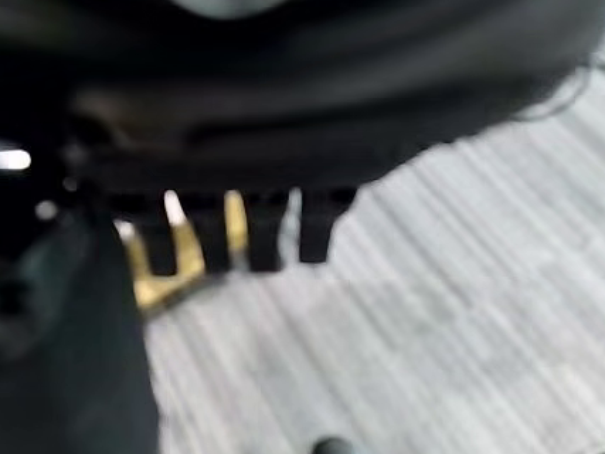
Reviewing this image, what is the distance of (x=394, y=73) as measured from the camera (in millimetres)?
50

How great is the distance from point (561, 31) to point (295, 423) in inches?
22.71

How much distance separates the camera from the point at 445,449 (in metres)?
0.529

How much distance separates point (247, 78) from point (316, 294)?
59.2 cm

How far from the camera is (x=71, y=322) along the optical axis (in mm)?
61

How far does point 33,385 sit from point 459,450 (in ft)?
1.921

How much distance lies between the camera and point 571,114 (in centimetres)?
70.7

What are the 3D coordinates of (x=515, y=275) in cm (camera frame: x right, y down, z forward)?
(28.8, 7.0, 61.3)

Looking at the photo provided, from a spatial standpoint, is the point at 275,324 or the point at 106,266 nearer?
the point at 106,266

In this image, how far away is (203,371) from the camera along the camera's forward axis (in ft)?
1.951

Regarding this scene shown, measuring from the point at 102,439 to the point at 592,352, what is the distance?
65.2 centimetres

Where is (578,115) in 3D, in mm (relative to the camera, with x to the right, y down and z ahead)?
(408, -162, 704)

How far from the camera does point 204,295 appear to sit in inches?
25.46

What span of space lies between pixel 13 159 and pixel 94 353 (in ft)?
0.107

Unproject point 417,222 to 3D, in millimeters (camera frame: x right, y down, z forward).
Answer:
(168, -5, 661)

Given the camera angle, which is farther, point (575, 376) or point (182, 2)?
point (575, 376)

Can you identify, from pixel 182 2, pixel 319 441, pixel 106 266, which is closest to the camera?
pixel 182 2

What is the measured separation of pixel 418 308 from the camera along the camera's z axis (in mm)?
605

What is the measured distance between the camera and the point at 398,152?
0.063 m

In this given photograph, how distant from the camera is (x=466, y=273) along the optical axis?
62.1 centimetres

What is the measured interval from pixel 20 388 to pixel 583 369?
658mm

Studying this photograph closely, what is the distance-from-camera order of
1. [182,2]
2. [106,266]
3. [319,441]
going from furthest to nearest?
[319,441]
[106,266]
[182,2]
